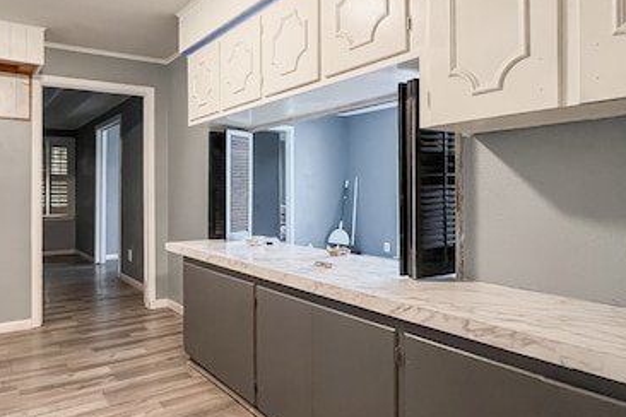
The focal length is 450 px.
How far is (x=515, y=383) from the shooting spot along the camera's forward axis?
1223mm

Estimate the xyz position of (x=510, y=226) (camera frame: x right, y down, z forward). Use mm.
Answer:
(667, 57, 1670)

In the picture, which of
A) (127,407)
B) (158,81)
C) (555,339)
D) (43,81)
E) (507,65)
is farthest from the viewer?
(158,81)

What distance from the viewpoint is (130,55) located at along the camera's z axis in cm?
398

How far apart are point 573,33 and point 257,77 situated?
1.52 metres

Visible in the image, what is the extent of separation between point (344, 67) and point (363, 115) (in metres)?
4.13

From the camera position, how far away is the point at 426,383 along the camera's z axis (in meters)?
1.43

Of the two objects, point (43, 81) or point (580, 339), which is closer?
point (580, 339)

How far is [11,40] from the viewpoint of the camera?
10.2ft

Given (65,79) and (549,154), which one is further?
(65,79)

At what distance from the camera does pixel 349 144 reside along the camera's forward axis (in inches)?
234

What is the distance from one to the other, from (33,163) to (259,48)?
7.60 feet

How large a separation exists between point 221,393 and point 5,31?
9.99 ft

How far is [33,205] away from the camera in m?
3.42

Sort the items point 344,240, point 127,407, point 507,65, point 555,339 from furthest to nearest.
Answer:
point 344,240 → point 127,407 → point 507,65 → point 555,339

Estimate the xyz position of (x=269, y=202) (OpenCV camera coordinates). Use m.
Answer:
(-0.37, -0.06, 3.60)

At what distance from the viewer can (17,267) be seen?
11.1 ft

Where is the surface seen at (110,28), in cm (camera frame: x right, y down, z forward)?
(-159, -141, 328)

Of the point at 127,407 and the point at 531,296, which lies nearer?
the point at 531,296

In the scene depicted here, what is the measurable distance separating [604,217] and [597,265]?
144 millimetres

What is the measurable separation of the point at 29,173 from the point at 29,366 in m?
1.56

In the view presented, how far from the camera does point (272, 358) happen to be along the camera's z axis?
207 cm

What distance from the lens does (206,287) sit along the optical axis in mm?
2551
